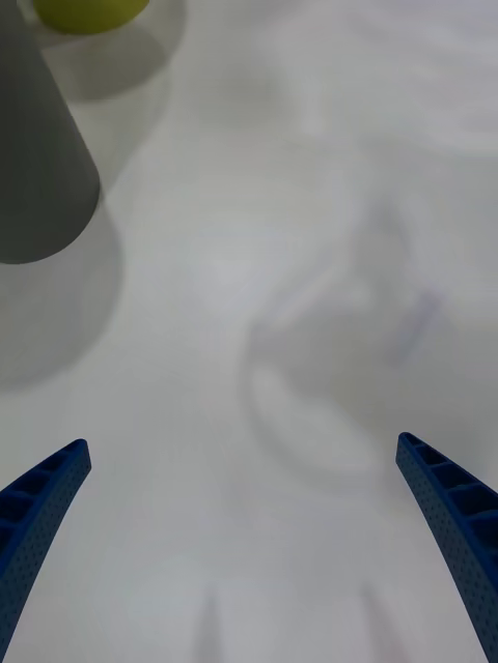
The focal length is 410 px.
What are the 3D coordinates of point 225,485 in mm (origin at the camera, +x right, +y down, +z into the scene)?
(-19, 129, 344)

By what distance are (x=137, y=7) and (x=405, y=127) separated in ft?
1.111

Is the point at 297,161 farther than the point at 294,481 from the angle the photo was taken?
Yes

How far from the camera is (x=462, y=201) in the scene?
39.3cm

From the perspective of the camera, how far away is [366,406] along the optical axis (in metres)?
0.352

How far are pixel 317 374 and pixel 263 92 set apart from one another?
1.016ft

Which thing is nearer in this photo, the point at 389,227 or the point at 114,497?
the point at 114,497

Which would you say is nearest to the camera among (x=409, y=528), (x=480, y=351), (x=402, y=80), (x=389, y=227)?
(x=409, y=528)

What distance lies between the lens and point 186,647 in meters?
0.317

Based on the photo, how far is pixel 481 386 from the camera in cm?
35.1

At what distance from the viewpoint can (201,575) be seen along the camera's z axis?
32.9 centimetres

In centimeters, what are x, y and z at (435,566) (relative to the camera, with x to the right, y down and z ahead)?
(14.9, 18.5, 32.0)

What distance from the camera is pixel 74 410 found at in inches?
14.48

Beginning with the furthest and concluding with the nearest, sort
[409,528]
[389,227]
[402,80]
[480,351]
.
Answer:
[402,80], [389,227], [480,351], [409,528]

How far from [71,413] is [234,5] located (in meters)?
0.487

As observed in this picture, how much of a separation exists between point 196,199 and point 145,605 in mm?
367

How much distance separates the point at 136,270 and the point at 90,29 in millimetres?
309

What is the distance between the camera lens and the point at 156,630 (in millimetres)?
322

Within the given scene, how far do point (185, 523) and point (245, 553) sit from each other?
0.055 metres

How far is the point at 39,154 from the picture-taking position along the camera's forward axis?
0.312 metres

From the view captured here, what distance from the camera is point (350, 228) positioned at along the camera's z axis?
15.48 inches

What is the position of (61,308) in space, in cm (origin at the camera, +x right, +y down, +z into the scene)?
(-17.9, -2.5, 39.2)

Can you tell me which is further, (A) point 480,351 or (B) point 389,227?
(B) point 389,227
